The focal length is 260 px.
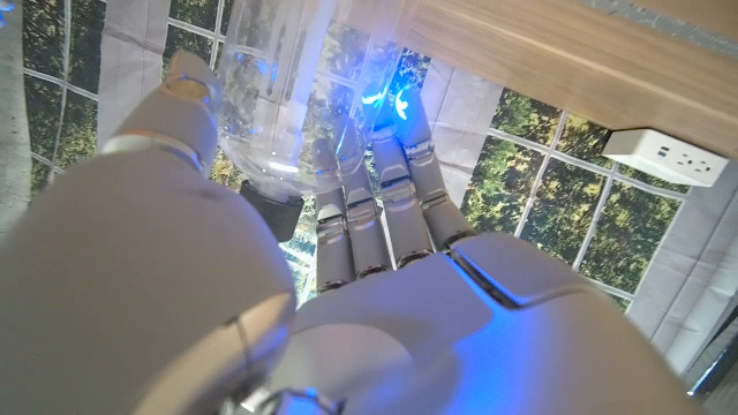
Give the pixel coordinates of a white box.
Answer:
(675, 158)

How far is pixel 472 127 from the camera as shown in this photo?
522mm

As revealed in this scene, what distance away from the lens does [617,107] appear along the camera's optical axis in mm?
413

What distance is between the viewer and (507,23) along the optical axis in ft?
1.054

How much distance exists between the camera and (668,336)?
0.549 metres

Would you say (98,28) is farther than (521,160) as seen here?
Yes

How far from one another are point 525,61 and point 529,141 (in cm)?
17.5

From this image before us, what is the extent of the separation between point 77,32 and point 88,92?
0.390ft

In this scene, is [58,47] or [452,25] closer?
[452,25]

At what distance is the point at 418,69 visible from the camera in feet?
1.692

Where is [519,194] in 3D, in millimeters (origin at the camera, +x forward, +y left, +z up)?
(532, -322, 37)

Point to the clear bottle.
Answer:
[271,92]

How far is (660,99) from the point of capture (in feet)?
1.138

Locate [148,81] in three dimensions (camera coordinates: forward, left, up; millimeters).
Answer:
(589, 491, 278)

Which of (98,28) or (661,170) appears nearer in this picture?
(661,170)

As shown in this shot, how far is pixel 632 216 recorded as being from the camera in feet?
1.713

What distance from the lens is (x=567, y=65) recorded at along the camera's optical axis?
355 mm

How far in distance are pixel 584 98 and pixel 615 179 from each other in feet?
0.658

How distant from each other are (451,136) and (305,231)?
1.212 ft
